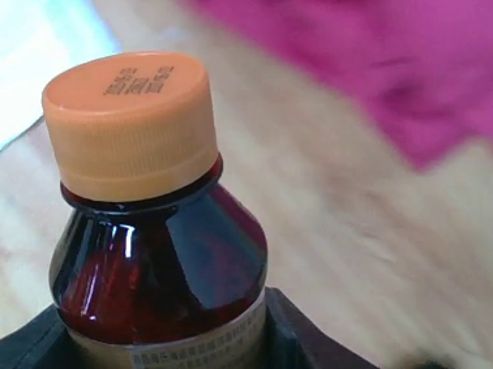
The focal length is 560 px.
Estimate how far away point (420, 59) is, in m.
0.238
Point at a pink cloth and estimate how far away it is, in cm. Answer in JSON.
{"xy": [468, 18], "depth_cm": 24.1}
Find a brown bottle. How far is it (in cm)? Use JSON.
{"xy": [158, 273], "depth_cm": 9.9}
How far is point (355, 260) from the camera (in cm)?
29.0
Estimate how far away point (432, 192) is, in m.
0.281
